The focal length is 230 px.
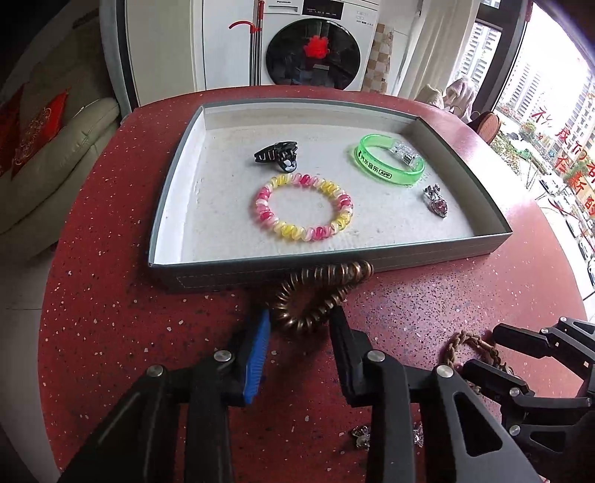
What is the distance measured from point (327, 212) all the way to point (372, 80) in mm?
1384

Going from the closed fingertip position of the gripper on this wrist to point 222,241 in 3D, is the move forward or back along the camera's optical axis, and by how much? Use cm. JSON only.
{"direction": "forward", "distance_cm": 2.1}

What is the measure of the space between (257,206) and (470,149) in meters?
0.427

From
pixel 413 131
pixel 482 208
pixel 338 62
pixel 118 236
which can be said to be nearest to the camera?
pixel 118 236

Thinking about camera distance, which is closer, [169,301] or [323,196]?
[169,301]

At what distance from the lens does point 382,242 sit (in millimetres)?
164

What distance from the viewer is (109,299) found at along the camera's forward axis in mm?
122

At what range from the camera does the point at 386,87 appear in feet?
3.526

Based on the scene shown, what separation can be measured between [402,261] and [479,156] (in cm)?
37.5

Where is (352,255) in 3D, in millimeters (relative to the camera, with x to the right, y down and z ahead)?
(28, 0, 120)

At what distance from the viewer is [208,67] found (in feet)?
2.610

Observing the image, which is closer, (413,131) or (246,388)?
(246,388)

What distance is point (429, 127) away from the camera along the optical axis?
0.784ft

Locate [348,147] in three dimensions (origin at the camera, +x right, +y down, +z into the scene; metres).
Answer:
(0.053, -0.117, 0.229)

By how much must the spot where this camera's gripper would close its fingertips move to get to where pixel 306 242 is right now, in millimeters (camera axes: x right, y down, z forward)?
(5, -43, 27)

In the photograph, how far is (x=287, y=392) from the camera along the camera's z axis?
0.109 metres

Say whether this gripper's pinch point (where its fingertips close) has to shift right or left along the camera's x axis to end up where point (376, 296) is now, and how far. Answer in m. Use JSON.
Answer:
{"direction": "right", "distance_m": 0.051}

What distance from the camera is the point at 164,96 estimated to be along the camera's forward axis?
0.637 meters

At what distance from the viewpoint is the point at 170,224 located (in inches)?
5.20

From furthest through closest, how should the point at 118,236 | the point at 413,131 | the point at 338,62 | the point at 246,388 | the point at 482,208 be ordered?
the point at 338,62, the point at 413,131, the point at 482,208, the point at 118,236, the point at 246,388

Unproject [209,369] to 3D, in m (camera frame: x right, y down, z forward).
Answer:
(-0.032, 0.040, 0.068)

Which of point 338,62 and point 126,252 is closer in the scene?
point 126,252

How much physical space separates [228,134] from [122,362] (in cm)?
24.2

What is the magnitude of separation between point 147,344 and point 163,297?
3.4cm

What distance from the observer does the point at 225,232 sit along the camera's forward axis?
0.156 metres

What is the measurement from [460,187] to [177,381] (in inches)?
11.76

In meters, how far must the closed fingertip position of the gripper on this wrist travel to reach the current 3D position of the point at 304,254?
0.039
